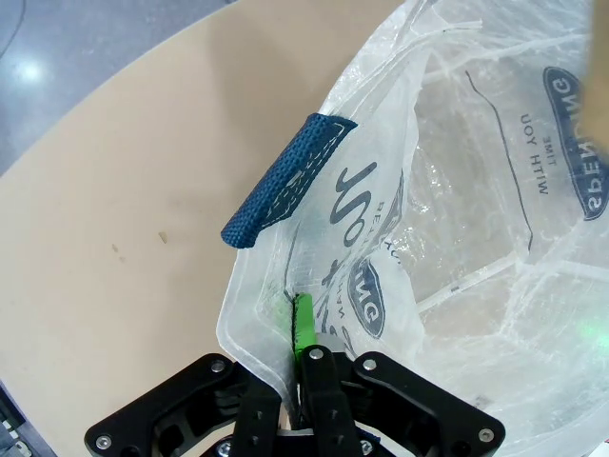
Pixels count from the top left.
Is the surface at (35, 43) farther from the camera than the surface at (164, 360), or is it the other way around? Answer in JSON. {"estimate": "surface at (35, 43)"}
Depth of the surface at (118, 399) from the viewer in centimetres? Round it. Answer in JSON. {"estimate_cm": 34}
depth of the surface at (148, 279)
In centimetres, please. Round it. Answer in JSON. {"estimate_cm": 34}
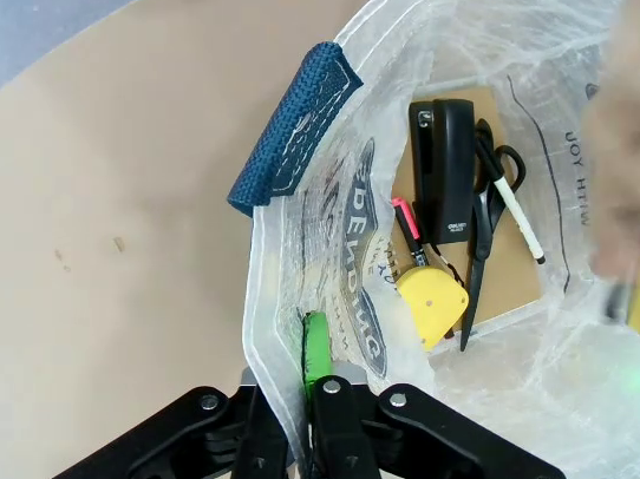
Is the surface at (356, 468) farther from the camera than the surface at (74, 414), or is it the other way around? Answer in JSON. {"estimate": "surface at (74, 414)"}
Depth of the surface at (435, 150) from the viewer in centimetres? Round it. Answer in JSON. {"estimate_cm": 30}
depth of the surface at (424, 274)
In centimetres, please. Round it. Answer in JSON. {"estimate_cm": 32}
